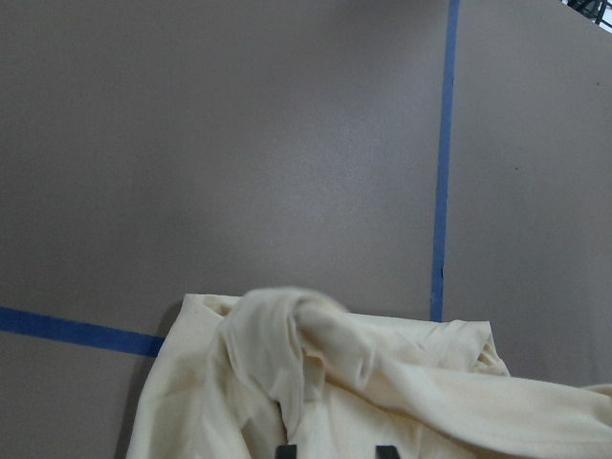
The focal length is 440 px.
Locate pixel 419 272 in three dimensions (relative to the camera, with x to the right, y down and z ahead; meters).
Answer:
(0.076, 0.027, 0.299)

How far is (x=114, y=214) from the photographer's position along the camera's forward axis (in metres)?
0.228

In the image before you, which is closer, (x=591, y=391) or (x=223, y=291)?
(x=223, y=291)

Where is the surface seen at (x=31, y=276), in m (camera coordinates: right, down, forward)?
(-0.128, 0.021, 0.207)

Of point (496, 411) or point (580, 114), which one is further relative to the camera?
point (580, 114)

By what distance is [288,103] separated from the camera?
28.7 cm

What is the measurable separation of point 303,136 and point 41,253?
162 mm

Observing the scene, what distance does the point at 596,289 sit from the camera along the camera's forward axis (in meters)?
0.371

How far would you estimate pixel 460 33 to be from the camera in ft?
1.225

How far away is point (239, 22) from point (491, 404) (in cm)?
29.0

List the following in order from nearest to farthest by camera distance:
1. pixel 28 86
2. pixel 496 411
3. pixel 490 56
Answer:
pixel 28 86
pixel 496 411
pixel 490 56

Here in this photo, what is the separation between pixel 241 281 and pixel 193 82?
0.397ft

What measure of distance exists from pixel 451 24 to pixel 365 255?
0.735ft

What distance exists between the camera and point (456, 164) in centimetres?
33.7

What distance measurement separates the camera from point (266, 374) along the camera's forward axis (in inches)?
8.45

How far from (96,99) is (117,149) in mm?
29

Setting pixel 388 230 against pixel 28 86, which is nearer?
pixel 28 86

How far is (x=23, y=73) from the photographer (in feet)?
0.740

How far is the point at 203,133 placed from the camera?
10.16 inches

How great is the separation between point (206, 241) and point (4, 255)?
0.093 m

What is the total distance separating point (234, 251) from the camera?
9.82 inches

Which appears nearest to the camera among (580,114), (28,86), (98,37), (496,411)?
(28,86)

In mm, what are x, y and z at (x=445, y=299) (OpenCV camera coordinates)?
(94, 46, 303)
